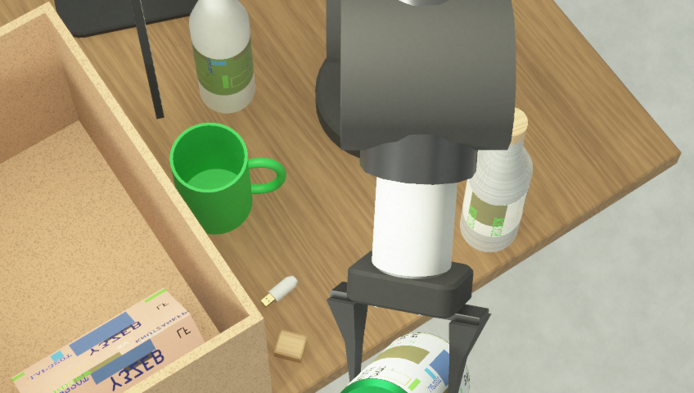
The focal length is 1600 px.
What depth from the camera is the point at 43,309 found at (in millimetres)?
1605

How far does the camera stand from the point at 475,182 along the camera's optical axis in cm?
151.9

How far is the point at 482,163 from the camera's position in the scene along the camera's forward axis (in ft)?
4.927

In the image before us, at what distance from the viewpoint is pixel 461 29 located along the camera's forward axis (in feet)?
3.549

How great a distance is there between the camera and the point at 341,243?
1.641 m

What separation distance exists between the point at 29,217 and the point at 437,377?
621 mm

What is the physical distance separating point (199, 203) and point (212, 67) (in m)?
0.143

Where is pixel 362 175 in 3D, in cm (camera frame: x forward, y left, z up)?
(167.4, -1.7, 2.2)

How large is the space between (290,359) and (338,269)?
0.358ft

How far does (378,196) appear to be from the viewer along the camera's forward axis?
1145 mm

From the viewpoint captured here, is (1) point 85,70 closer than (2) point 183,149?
Yes

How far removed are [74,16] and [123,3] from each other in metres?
0.054

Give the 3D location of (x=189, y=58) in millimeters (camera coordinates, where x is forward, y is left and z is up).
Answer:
(1732, 171, 149)

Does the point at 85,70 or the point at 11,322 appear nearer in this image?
the point at 85,70

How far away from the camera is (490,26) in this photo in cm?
108.3

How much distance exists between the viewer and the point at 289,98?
5.617 ft
